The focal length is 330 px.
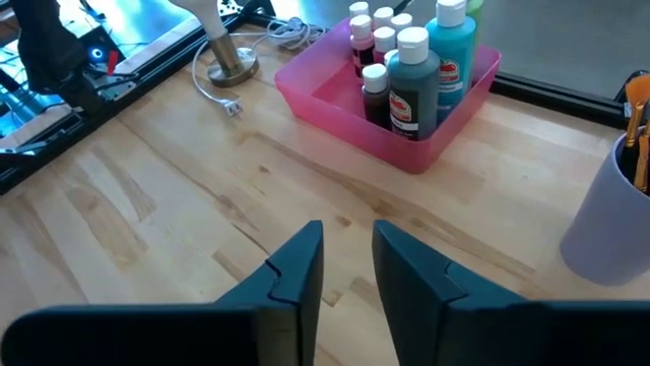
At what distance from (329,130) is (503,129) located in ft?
0.735

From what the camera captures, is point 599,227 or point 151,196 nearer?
point 599,227

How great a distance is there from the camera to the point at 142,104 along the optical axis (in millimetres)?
632

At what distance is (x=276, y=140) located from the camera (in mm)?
489

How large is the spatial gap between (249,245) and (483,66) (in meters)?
0.366

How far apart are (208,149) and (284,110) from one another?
0.134m

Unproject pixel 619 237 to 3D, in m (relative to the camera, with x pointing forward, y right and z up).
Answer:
(0.234, 0.212, -0.041)

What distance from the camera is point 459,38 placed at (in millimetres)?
327

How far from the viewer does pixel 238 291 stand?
0.063 metres

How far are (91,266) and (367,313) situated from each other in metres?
0.354

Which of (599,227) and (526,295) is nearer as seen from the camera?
(599,227)

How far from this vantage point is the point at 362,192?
402mm

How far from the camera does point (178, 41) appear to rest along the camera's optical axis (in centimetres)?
72.0

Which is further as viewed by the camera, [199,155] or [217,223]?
[199,155]

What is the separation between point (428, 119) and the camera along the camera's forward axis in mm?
342

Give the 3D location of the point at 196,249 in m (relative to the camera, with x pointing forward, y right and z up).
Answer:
(0.402, -0.155, -0.085)

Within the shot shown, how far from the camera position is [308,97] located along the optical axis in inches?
16.87

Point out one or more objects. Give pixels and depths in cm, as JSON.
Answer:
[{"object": "lilac cup", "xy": [611, 219], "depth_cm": 23.1}]
